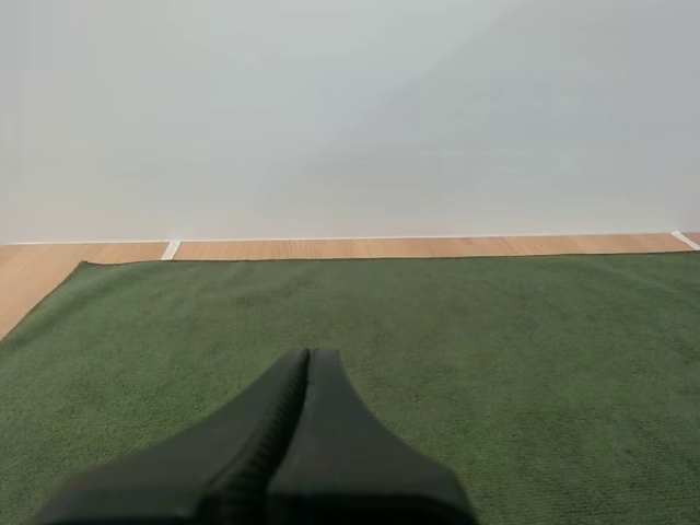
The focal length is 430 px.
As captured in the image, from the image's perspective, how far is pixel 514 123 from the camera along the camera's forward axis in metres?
0.445

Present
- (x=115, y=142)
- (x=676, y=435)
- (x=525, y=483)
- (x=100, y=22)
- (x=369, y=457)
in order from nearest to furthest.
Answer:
1. (x=369, y=457)
2. (x=525, y=483)
3. (x=676, y=435)
4. (x=100, y=22)
5. (x=115, y=142)

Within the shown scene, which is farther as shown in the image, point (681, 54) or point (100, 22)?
point (681, 54)

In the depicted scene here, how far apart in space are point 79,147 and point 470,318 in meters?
0.414

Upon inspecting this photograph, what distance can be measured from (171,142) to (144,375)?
24.1 centimetres

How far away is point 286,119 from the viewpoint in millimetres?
425

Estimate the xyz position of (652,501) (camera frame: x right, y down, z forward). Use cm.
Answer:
(16.1, 13.2, 23.0)

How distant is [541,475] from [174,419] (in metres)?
0.224

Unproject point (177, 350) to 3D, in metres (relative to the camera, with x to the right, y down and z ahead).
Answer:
(-0.136, 0.069, 0.321)

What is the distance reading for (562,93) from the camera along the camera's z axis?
1.423 feet

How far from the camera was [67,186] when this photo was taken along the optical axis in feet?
1.446

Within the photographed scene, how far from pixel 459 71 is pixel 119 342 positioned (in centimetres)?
38.9

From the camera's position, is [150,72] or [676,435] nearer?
[676,435]

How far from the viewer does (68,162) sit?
1.404 ft

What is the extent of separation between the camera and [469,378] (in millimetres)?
306

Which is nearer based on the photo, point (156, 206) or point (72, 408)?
point (72, 408)

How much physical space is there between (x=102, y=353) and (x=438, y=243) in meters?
0.347

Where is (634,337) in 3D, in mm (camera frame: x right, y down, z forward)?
(231, 64, 350)

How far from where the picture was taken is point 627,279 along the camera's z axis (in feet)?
1.399

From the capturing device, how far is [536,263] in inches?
17.83

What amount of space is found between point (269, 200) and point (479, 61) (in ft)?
0.844

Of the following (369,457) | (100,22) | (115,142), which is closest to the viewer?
(369,457)

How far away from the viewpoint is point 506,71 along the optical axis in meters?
0.418
